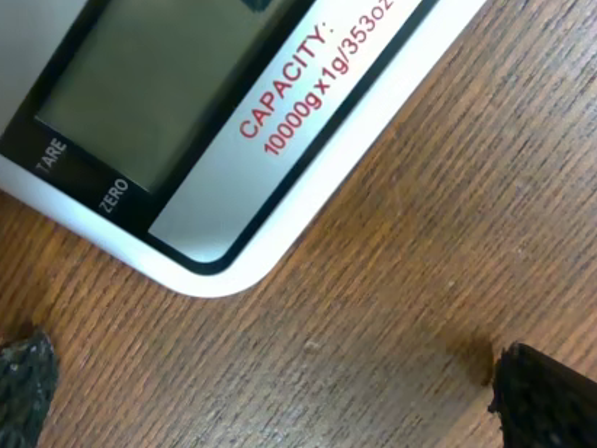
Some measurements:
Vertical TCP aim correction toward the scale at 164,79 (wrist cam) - up
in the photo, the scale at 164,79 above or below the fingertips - above
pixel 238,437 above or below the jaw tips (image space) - below
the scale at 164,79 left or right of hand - left
